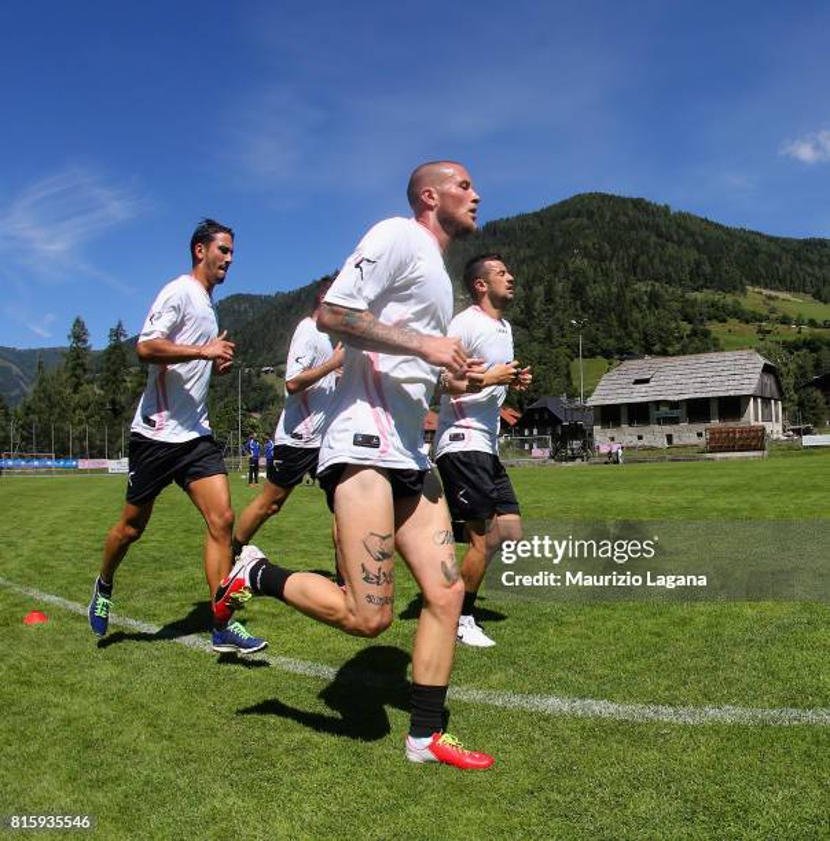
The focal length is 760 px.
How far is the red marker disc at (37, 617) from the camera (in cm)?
578.5
